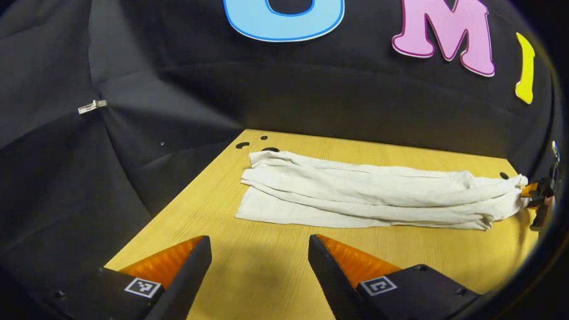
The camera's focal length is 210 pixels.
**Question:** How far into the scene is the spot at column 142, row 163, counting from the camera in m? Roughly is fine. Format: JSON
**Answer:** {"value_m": 0.62}

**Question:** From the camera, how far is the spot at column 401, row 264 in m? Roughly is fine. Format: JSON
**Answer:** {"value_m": 0.27}

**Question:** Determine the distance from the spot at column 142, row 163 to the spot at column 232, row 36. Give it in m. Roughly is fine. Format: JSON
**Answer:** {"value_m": 0.58}

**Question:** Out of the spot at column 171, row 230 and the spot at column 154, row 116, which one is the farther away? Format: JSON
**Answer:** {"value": "spot at column 154, row 116"}

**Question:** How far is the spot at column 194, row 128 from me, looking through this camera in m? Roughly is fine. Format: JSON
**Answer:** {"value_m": 0.66}

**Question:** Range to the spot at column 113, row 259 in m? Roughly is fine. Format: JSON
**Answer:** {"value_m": 0.23}

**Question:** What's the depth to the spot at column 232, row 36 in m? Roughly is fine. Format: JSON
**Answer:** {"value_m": 0.42}

